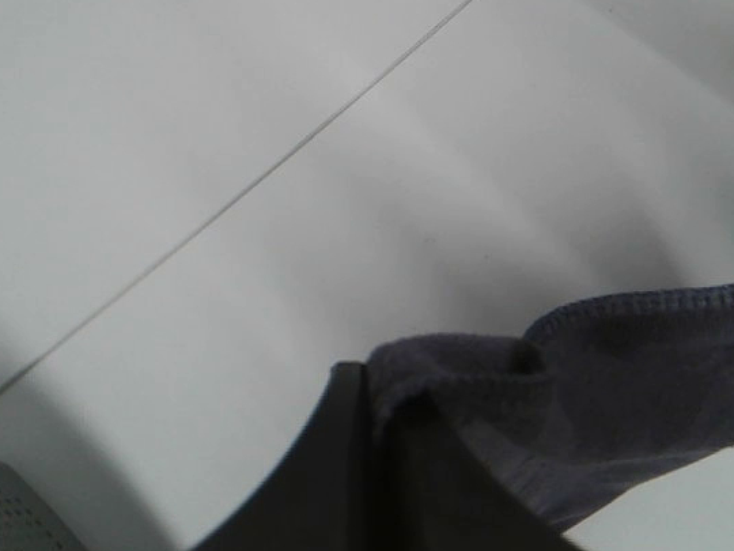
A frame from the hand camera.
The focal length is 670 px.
How far back is pixel (343, 52) relative to pixel (364, 389), as seen by the camera?
A) 43 cm
B) 28 cm
C) 18 cm
D) 11 cm
Answer:
A
If you stretched a string from pixel (562, 267) straight to pixel (351, 166), how long would it be?
A) 37 cm
B) 4 cm
C) 17 cm
D) 8 cm
Answer:
C
camera to pixel (230, 180) distance pls
A) 27 cm
B) 52 cm
Answer:
B
